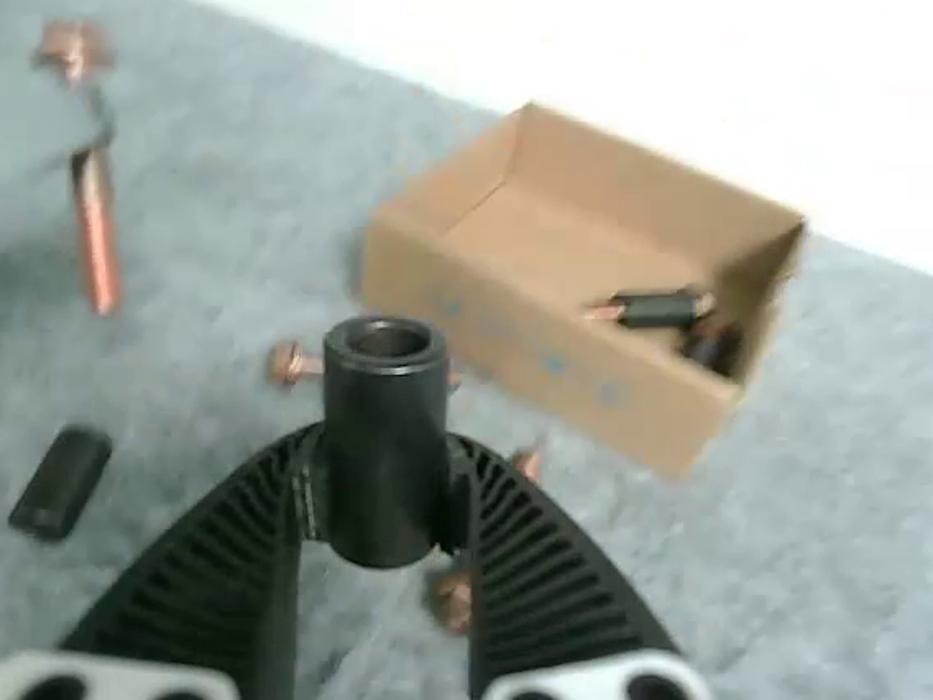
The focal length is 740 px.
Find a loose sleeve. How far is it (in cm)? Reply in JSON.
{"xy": [61, 478], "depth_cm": 22.9}
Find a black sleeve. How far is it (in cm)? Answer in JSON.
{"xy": [380, 437], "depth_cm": 10.7}
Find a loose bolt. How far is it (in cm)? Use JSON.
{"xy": [286, 363], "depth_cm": 27.9}
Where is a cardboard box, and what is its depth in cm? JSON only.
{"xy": [539, 347], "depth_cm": 27.6}
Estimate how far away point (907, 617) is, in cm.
25.0
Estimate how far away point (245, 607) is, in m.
0.085
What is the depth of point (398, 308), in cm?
30.8
